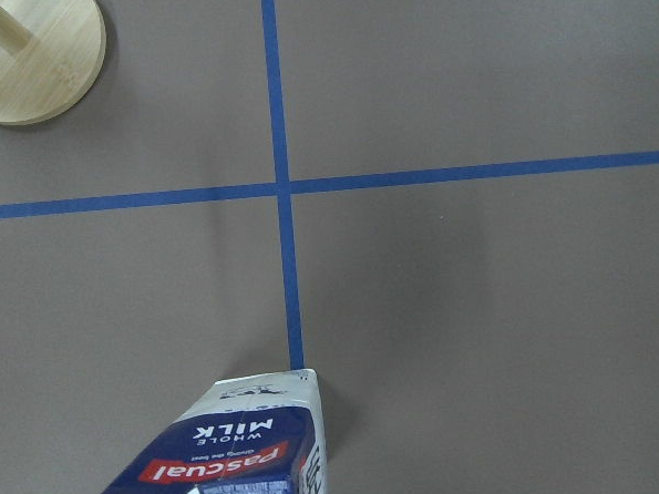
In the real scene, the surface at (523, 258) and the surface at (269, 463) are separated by twenty-seven centimetres, point to point.
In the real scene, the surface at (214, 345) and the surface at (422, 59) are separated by twenty-seven centimetres, point to point.
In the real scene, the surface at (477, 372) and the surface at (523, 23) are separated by twenty-seven centimetres, point to point.
